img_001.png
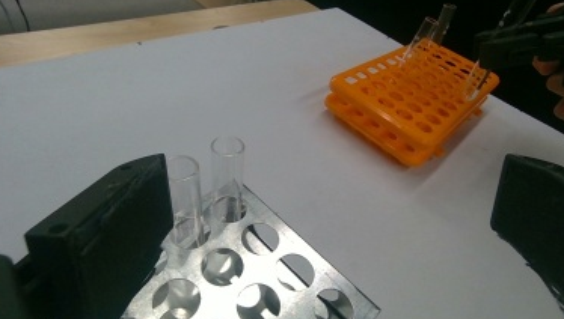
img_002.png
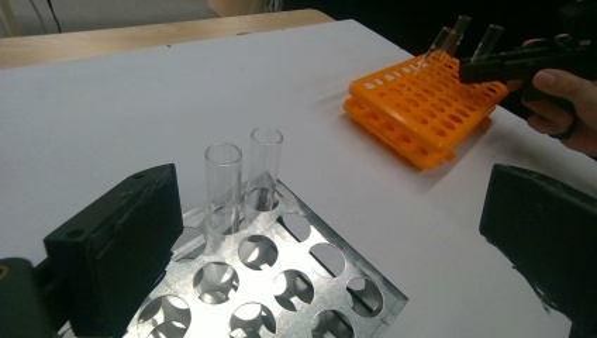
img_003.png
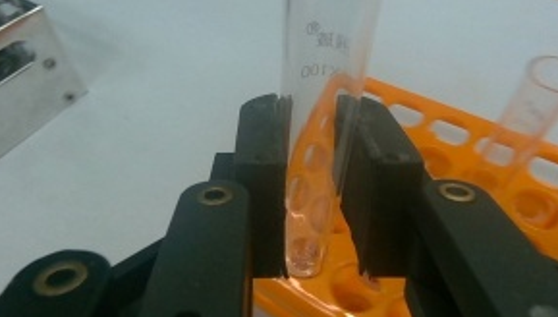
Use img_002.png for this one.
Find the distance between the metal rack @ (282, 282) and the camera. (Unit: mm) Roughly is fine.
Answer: 136
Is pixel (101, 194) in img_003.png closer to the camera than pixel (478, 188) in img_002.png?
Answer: Yes
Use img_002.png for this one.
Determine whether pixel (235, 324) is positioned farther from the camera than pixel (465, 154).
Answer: No
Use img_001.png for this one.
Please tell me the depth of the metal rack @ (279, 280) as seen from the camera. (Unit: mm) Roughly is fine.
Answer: 149
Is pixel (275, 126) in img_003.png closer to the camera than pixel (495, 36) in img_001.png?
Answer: Yes
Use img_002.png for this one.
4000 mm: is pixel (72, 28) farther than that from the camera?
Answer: No
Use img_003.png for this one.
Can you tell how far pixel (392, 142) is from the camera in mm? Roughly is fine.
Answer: 82
